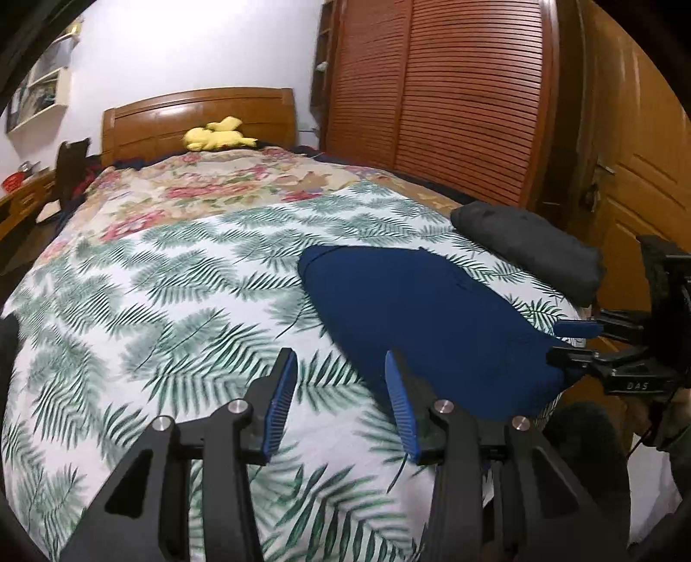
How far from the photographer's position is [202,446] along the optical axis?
0.210 feet

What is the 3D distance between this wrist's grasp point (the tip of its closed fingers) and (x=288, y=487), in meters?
0.121

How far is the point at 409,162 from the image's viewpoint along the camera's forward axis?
1089mm

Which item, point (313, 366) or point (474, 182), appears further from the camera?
point (474, 182)

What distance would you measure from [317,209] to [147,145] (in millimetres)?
1493

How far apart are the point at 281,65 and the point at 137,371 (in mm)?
2213

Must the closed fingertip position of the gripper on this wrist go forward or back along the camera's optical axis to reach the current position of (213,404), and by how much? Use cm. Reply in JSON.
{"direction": "forward", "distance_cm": 7.0}

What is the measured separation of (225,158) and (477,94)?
4.274ft

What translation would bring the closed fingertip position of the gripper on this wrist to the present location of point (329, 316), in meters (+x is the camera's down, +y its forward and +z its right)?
(-0.001, 0.182, -0.015)

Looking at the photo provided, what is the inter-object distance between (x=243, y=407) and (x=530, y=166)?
3.145 feet

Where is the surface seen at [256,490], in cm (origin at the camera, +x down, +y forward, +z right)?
(14.7, 14.5, -6.3)

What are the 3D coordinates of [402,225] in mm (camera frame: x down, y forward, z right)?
(-150, 616, 144)

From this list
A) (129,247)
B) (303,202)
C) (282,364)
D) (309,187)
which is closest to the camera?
(282,364)

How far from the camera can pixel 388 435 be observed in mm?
196

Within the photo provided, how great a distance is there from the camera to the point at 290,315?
328 mm

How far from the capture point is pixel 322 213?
0.664 metres

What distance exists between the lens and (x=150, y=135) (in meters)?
1.184

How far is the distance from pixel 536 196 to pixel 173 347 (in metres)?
1.002

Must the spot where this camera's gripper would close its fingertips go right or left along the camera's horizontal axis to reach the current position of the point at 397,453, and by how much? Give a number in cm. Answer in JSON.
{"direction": "right", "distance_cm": 4.4}

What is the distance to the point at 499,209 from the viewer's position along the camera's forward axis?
1.657 feet

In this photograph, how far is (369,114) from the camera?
3.988 ft

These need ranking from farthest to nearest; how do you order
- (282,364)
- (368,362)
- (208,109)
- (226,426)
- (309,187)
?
(208,109)
(309,187)
(368,362)
(282,364)
(226,426)

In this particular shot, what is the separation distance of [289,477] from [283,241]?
43.3 cm

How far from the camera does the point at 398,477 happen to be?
0.166 metres

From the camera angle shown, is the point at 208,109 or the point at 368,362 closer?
the point at 368,362

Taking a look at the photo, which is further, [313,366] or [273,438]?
[313,366]

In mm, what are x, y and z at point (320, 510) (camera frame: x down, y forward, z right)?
(160, 141, -16)
